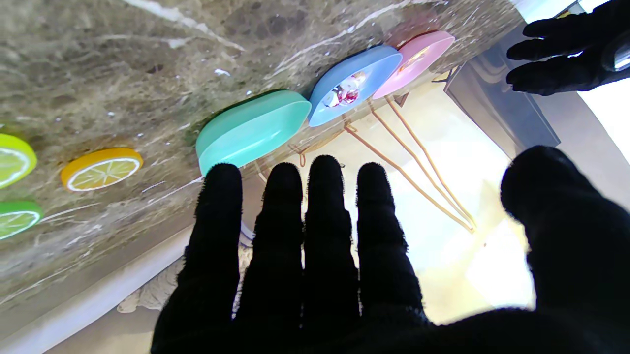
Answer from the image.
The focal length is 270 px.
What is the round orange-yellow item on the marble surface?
It is a coaster or small dish made to look like a citrus slice.

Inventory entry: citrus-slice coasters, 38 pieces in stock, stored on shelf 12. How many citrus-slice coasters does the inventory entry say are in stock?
The entry says 38 pieces are in stock.

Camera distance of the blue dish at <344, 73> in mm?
291 mm

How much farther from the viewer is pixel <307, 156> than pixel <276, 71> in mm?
458 mm

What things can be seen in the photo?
Colored dishes, citrus-slice items, a marble surface, black gloved fingers

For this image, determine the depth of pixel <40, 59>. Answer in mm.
113 mm

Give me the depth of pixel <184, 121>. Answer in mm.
219 mm

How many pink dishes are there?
One

